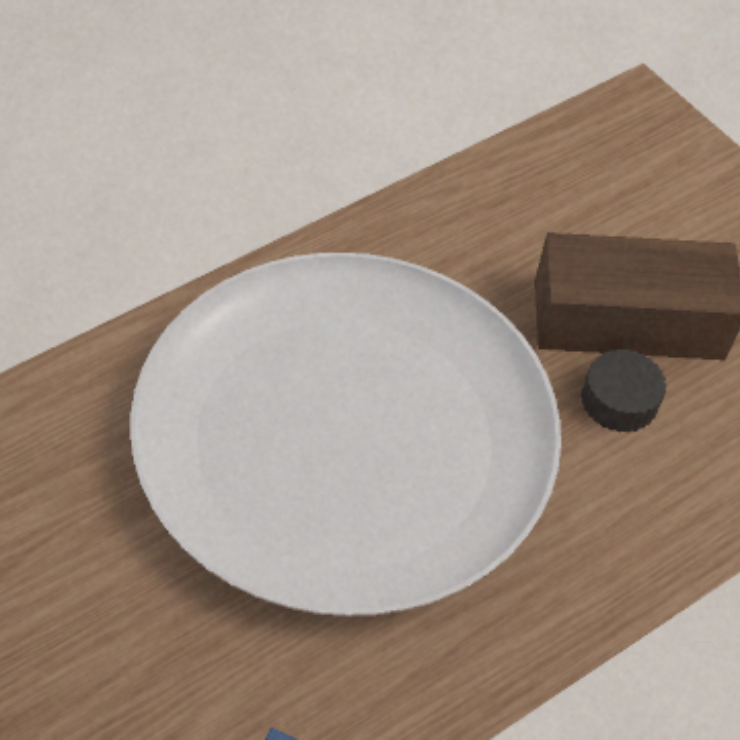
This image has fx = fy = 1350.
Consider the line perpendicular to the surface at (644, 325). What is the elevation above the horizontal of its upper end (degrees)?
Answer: Approximately 0 deg
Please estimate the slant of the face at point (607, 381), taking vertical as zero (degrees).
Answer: Approximately 90 deg
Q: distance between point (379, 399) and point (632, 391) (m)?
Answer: Approximately 0.131 m
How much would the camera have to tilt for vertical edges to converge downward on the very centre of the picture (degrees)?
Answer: Approximately 36 deg
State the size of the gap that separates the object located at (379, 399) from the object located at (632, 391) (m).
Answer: Approximately 0.022 m
